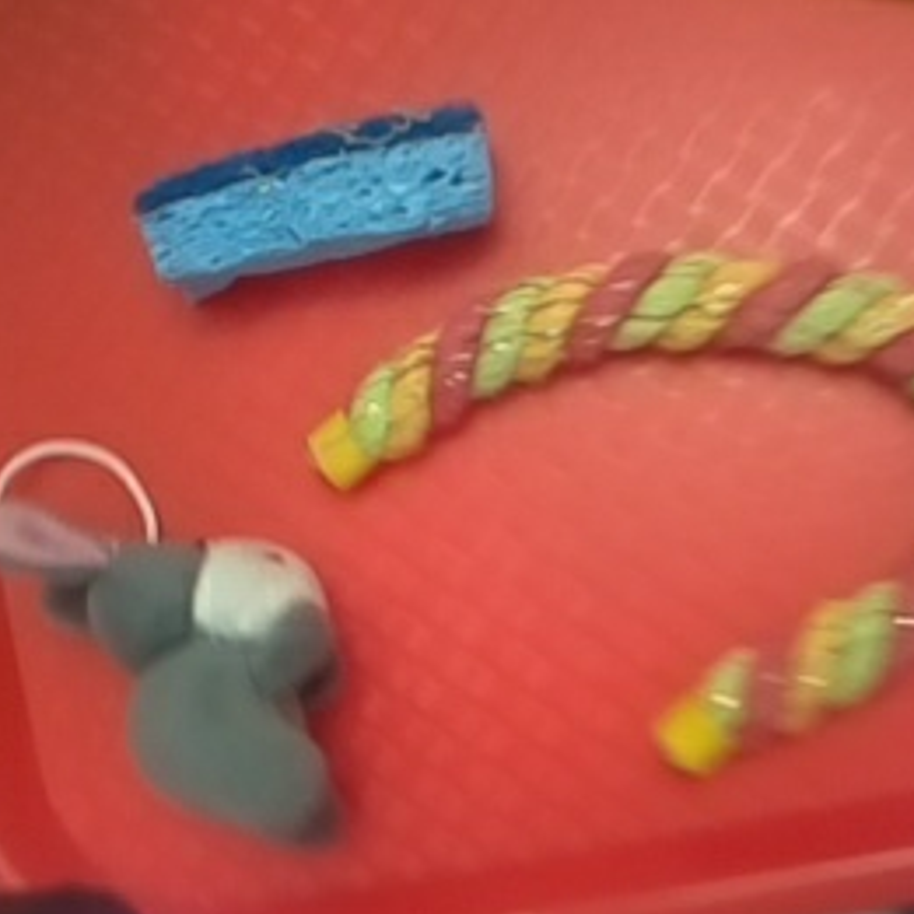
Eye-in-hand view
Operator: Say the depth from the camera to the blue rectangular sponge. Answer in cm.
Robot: 21.2 centimeters
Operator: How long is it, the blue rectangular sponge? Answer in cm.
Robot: 6.7 centimeters
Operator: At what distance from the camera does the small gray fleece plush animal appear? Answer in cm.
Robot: 21.1 centimeters
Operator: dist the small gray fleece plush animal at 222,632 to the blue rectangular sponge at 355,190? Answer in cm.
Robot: 8.5 centimeters
